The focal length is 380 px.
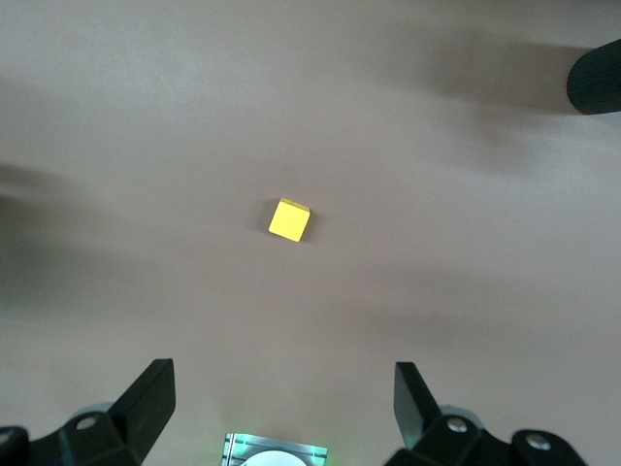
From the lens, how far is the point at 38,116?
0.582 meters

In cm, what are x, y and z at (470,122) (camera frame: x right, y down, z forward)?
(24.7, -17.5, 58.6)

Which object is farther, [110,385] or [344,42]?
[110,385]

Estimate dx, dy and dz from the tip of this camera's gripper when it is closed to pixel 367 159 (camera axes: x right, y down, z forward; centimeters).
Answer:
(9.7, -17.9, 43.4)

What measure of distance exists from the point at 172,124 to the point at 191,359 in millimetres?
408

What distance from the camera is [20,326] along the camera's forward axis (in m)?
0.660

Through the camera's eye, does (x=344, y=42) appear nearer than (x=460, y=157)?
Yes

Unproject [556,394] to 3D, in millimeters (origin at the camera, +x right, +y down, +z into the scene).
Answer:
(454, 299, 694)

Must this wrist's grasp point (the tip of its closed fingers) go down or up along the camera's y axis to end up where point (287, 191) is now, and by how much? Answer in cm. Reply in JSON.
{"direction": "up", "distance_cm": 12.9}

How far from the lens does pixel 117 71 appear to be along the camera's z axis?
0.567 metres

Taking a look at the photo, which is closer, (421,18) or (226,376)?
(421,18)

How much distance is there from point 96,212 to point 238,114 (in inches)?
11.25

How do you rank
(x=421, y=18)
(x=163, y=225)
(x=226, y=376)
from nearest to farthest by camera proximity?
(x=421, y=18) < (x=163, y=225) < (x=226, y=376)

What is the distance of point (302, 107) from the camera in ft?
1.904

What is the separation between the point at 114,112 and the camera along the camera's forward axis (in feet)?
1.905

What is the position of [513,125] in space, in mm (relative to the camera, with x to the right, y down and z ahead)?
(316, -171, 587)

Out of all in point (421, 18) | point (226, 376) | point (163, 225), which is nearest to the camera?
point (421, 18)

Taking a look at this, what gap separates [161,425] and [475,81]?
0.614m

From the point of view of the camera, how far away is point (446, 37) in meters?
0.559

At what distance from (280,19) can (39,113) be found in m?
0.402

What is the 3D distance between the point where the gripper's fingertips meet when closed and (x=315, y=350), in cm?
53.1

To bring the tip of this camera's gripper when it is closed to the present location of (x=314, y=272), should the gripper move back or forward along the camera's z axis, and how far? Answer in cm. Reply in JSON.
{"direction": "forward", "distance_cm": 47.6}

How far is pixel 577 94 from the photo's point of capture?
558 mm

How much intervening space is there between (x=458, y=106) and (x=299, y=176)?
0.888 ft

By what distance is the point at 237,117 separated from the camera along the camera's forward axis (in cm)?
58.4

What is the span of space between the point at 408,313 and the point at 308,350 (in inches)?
7.47

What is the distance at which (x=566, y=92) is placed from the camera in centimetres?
57.7
